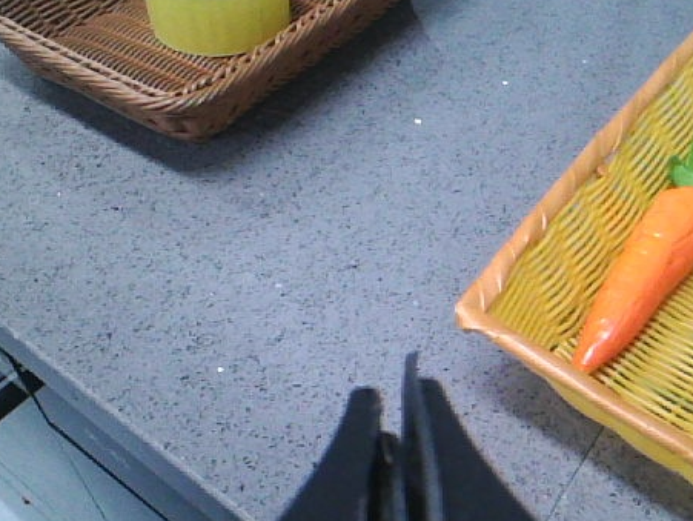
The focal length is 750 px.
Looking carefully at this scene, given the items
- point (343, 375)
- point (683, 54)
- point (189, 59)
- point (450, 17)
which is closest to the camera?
point (343, 375)

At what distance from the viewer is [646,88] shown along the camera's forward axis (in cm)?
45.5

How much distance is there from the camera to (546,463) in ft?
1.18

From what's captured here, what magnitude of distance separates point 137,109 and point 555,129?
0.29 m

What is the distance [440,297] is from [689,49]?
0.755 feet

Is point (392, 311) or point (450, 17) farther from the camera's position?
point (450, 17)

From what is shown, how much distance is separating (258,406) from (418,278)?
0.12 meters

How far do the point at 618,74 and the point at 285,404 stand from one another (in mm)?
378

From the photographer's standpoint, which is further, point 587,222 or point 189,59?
point 189,59

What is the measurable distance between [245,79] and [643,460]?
1.037 ft

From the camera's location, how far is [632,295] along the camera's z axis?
15.08 inches

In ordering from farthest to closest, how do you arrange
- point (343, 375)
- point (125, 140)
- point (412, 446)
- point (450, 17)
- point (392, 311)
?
point (450, 17) > point (125, 140) > point (392, 311) > point (343, 375) > point (412, 446)

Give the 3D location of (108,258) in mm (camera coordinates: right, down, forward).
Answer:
(-141, -1, 458)

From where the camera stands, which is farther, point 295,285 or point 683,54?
point 683,54

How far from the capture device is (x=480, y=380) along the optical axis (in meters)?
0.39

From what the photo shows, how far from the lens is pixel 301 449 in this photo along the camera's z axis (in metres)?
0.37

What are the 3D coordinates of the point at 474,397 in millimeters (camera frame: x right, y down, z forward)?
(65, 70, 386)

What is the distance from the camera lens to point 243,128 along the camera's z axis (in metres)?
0.54

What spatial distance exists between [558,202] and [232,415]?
19.9 cm

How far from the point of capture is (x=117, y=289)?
442 mm

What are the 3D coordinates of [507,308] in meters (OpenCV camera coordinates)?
(0.076, 0.022, 0.354)

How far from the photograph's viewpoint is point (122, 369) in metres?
0.41

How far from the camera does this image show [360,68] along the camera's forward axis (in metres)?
0.59
